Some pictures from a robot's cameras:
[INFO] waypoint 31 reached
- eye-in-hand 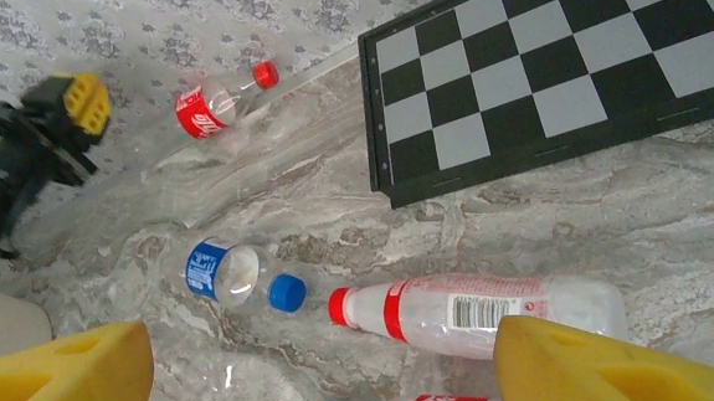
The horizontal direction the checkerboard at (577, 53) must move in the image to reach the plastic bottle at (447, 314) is left.
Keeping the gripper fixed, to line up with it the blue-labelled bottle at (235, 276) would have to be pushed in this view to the right.
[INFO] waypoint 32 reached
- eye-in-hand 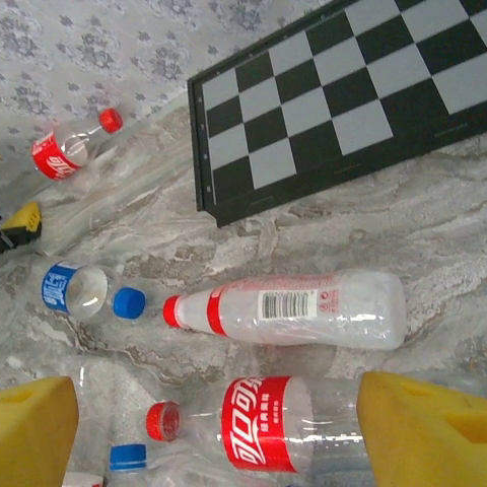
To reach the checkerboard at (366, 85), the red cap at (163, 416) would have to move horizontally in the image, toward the right.
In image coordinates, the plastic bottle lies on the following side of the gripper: right.
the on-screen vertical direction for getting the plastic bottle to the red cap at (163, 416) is down
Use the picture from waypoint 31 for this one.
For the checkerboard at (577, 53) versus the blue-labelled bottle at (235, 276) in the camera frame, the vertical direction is up.
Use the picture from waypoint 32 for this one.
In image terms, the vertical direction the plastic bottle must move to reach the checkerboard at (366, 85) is up.
